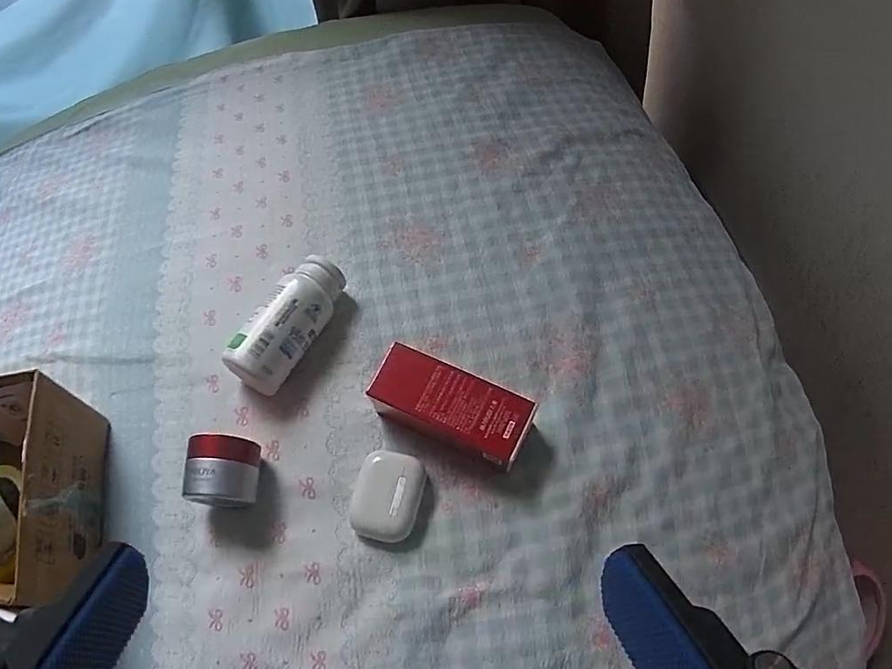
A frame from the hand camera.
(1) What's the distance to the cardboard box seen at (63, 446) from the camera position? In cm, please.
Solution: 34.3
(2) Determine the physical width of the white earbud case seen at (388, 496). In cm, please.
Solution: 4.4
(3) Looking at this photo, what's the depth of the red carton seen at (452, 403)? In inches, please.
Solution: 12.9
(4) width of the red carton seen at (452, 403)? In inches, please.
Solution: 1.8
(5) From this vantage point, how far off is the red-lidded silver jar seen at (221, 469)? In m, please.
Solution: 0.330
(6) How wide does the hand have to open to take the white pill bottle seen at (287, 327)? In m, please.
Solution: 0.044
